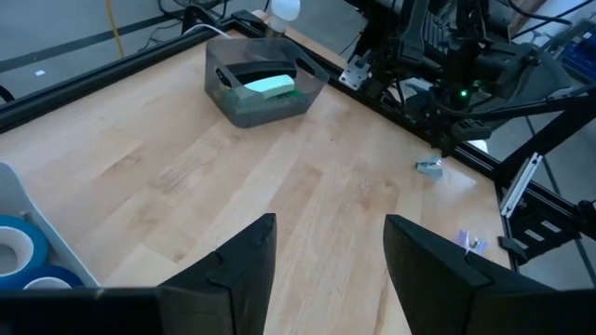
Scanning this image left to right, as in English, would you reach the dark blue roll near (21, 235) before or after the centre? before
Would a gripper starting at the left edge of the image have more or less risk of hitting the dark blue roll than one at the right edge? more
